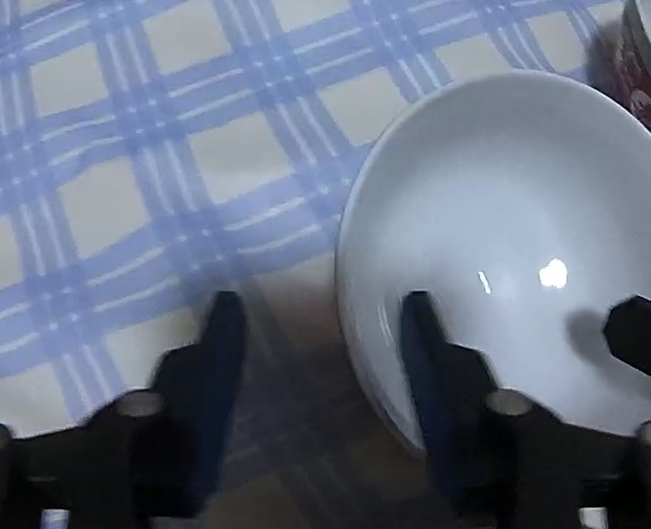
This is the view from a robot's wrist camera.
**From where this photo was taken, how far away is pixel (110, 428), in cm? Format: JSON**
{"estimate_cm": 7.5}

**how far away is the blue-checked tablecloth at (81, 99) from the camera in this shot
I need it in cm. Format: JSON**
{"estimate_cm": 16.8}

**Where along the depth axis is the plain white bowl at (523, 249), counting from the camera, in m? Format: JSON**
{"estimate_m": 0.149}

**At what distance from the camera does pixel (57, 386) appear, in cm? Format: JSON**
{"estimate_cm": 14.3}

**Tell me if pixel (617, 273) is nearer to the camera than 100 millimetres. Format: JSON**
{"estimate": false}

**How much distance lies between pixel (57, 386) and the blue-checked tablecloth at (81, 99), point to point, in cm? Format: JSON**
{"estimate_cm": 10.3}

